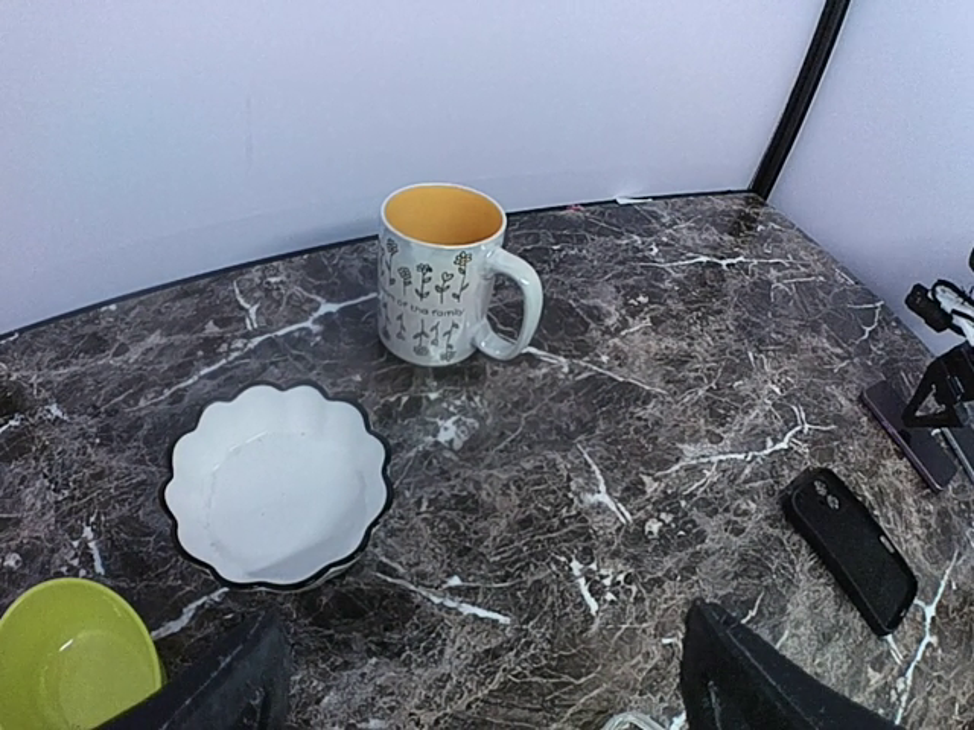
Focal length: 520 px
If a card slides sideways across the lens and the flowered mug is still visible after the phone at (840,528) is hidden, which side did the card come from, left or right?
right
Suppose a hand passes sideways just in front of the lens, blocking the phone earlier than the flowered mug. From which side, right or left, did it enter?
right
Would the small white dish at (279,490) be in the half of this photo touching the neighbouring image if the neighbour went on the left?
yes
